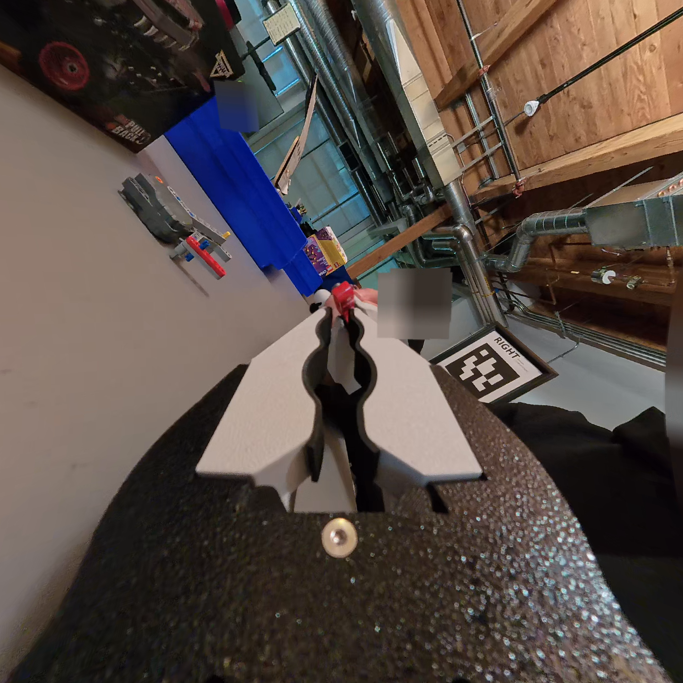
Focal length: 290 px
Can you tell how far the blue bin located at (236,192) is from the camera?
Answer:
~18.9 inches
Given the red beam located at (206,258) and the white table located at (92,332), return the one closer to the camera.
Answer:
the white table
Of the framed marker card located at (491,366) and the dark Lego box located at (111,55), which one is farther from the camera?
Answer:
the framed marker card
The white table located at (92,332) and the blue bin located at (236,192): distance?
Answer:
~17.1 inches
